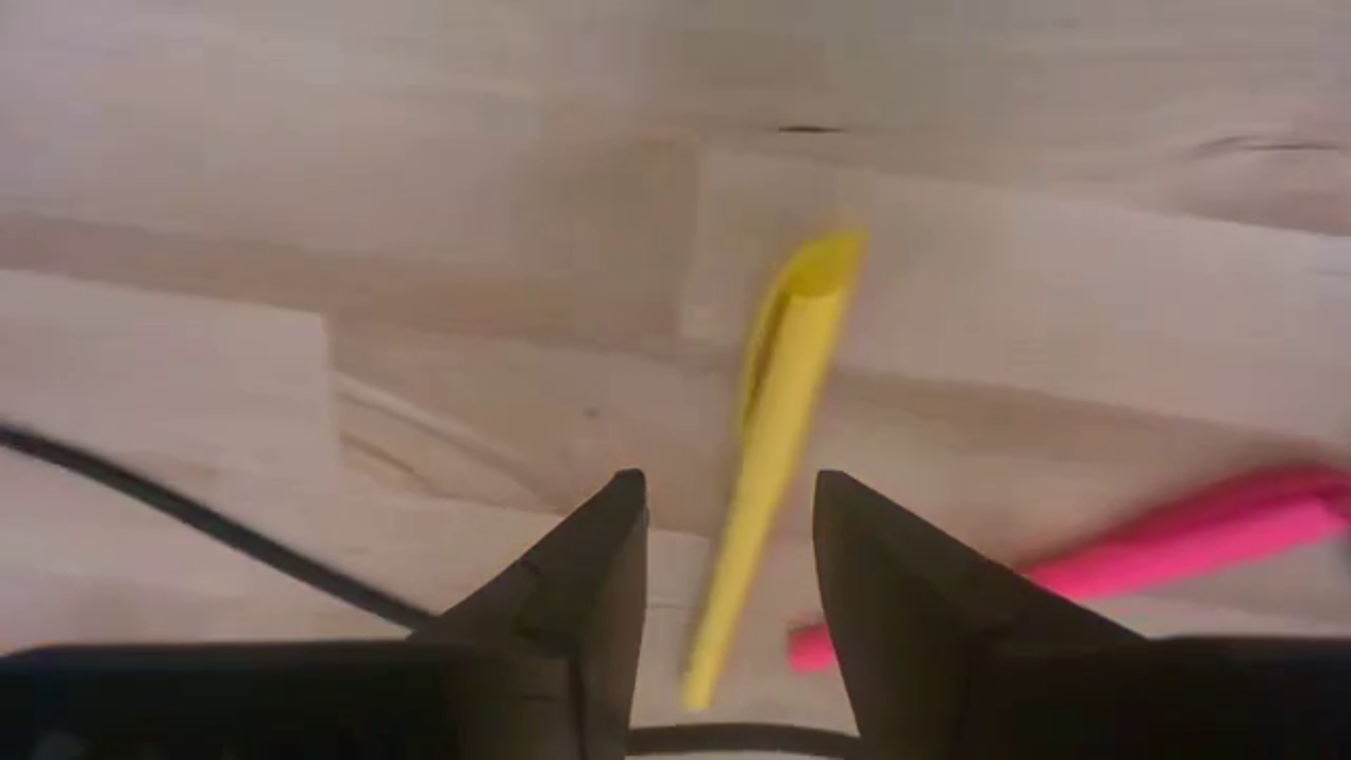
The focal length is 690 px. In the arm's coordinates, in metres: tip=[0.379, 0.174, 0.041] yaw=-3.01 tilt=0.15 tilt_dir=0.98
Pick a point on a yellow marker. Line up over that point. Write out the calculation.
Yellow marker: pixel (771, 442)
Going straight down, the gripper lands at: (738, 377)
Offset right in the picture ≈ 0.008 m
Offset up in the picture ≈ -0.011 m
Picture right, in the arm's axes = (cos(yaw), sin(yaw)) = (cos(-3.01), sin(-3.01)) = (-0.991, -0.131)
Picture up, in the arm's axes = (-sin(yaw), cos(yaw)) = (0.131, -0.991)
Move = offset right * picture right + offset up * picture up = 0.008 * (-0.991, -0.131) + (-0.011) * (0.131, -0.991) = (-0.009, 0.010) m
Goal = tip + move = (0.379, 0.174) + (-0.009, 0.010) = (0.370, 0.184) m
Length of the move = sqrt((-0.009)^2 + 0.010^2) = 0.013 m
Lined up before the move (within 0.02 m)? 0.013 < 0.02, so yes
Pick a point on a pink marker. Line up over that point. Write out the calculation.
Pink marker: pixel (1183, 537)
Going straight down, the gripper lands at: (738, 377)
Offset right in the picture ≈ 0.103 m
Offset up in the picture ≈ -0.035 m
Picture right, in the arm's axes = (cos(yaw), sin(yaw)) = (cos(-3.01), sin(-3.01)) = (-0.991, -0.131)
Picture up, in the arm's axes = (-sin(yaw), cos(yaw)) = (0.131, -0.991)
Move = offset right * picture right + offset up * picture up = 0.103 * (-0.991, -0.131) + (-0.035) * (0.131, -0.991) = (-0.107, 0.021) m
Goal = tip + move = (0.379, 0.174) + (-0.107, 0.021) = (0.272, 0.195) m
Length of the move = sqrt((-0.107)^2 + 0.021^2) = 0.109 m
Lined up before the move (within 0.02 m)? 0.109 >= 0.02, so no
